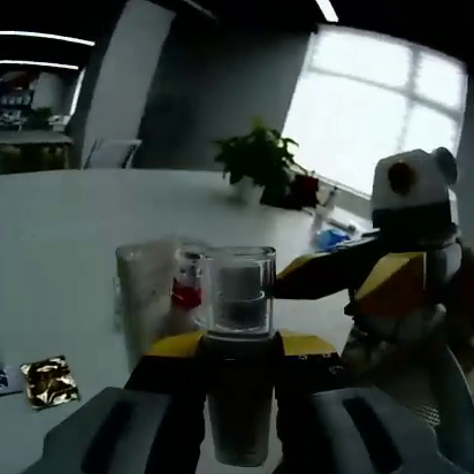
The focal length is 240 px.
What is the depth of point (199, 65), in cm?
255.8
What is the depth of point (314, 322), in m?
0.408
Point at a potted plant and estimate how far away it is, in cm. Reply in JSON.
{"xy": [257, 159], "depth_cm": 96.2}
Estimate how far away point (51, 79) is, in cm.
334.9
